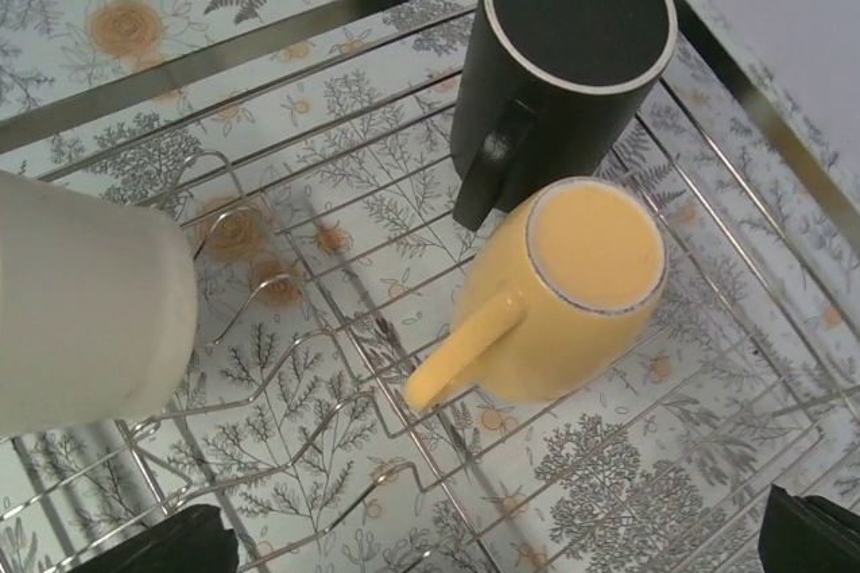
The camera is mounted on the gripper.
<question>To stop the black mug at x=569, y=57 from being pushed sideways into the handle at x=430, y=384, which side of the black mug should a stopper go on, right or left, as the camera sees it?</question>
<answer>Left</answer>
<question>Sorting the black mug and the handle by pixel x in descending order, which comes first, the black mug or the handle?</question>
<answer>The black mug</answer>
<question>To move the yellow cup away from the middle of the image, do I slide it left or right?</question>
<answer>Right</answer>
<question>Reading the picture upward from its lower edge, which comes last, the yellow cup or the handle?</question>
<answer>The yellow cup</answer>
